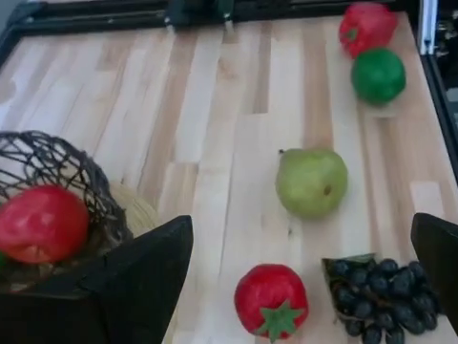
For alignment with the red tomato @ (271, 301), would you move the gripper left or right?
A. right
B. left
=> B
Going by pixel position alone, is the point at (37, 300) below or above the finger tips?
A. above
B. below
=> B
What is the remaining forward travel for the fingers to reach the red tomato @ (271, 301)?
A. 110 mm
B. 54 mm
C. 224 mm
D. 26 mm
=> A
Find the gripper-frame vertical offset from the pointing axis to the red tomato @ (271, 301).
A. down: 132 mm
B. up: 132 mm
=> A
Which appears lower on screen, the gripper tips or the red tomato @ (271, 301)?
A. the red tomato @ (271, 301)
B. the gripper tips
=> A
